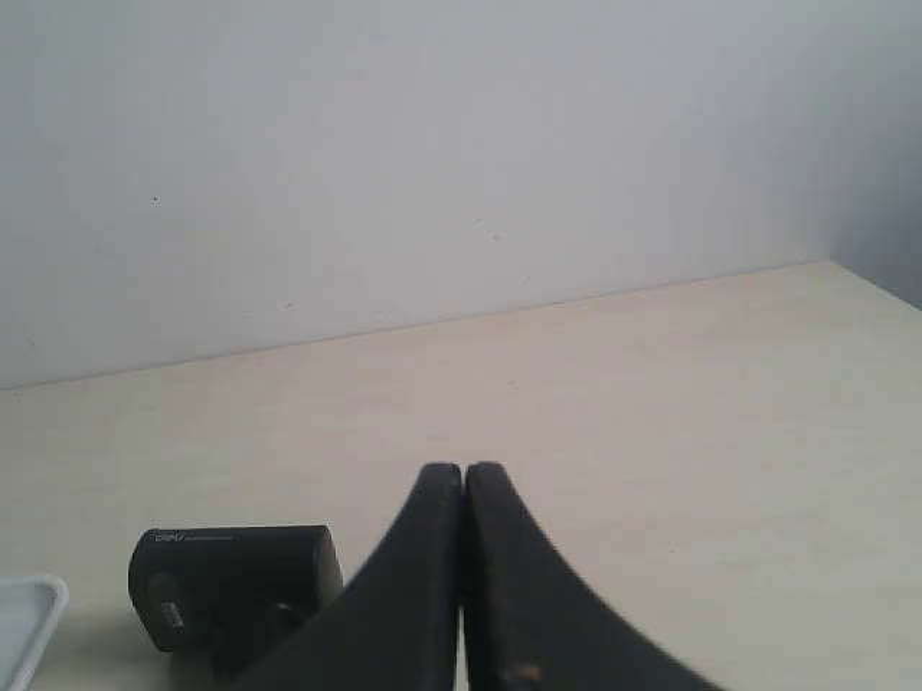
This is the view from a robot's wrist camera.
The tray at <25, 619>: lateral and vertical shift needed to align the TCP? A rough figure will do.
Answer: left by 25 centimetres; down by 23 centimetres
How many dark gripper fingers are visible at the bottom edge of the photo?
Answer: Two dark gripper fingers are visible at the bottom edge.
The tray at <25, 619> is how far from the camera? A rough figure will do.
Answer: roughly 41 centimetres
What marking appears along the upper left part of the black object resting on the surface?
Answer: Small, light-coloured lettering appears along the upper left part of the black object.
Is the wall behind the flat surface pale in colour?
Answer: Yes, the wall behind the surface is pale.
